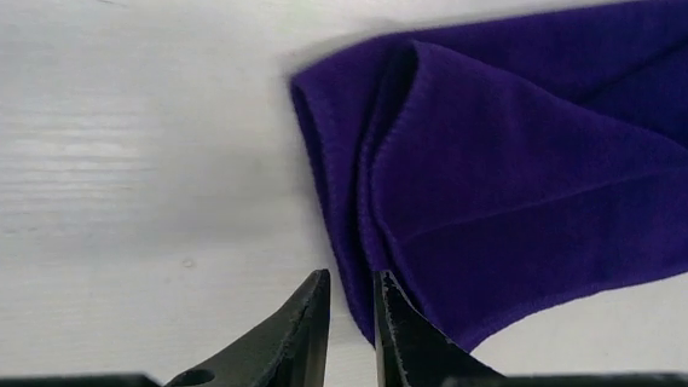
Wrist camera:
From the wrist camera, does the deep purple cloth towel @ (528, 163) show up left or right of the gripper? Answer: The deep purple cloth towel? right.
How far back from the lens is the deep purple cloth towel? Answer: Around 20.8 cm.
